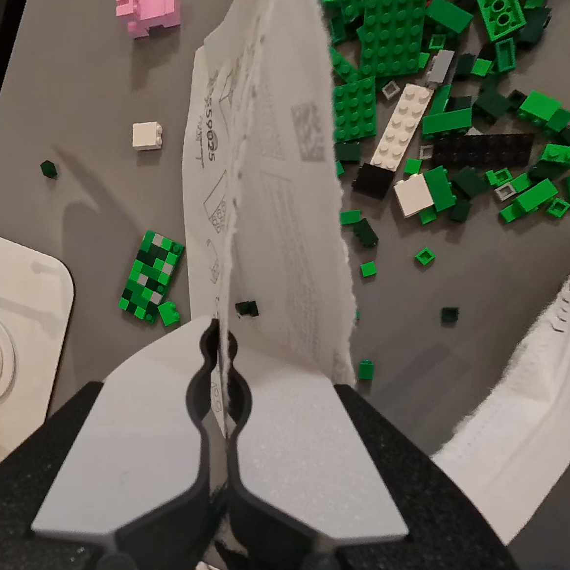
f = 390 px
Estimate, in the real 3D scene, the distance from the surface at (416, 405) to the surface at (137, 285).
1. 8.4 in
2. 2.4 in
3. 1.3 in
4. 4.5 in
1
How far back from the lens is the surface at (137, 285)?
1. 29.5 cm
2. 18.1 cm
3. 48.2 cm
1
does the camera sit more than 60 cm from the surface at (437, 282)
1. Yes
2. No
2
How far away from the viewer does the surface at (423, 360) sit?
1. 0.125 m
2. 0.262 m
2
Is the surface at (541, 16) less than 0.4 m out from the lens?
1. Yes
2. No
1
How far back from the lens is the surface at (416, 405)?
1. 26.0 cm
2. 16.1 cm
1
